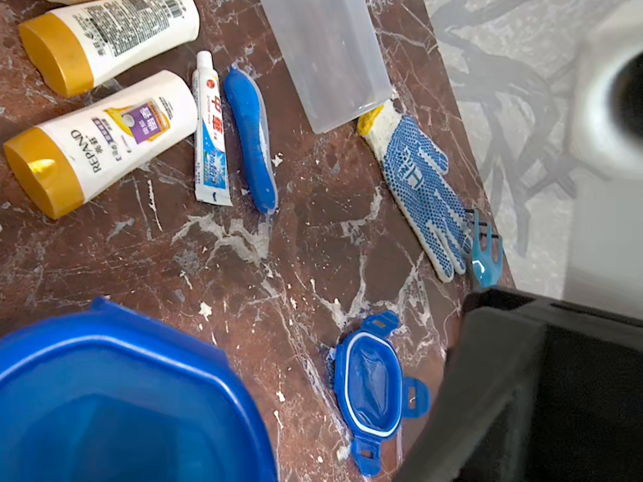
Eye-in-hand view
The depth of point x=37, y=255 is 20 centimetres.
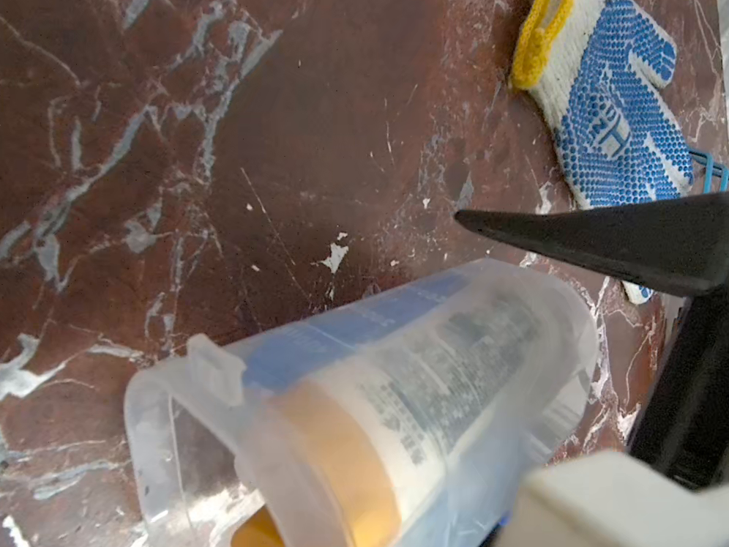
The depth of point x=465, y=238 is 23 centimetres.
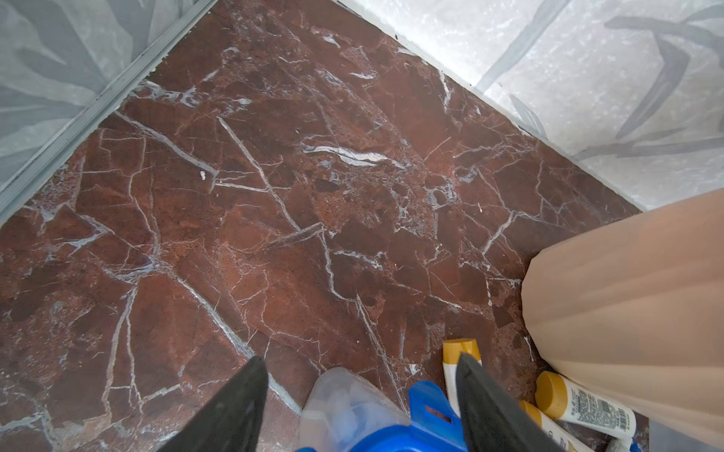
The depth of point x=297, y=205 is 27 centimetres.
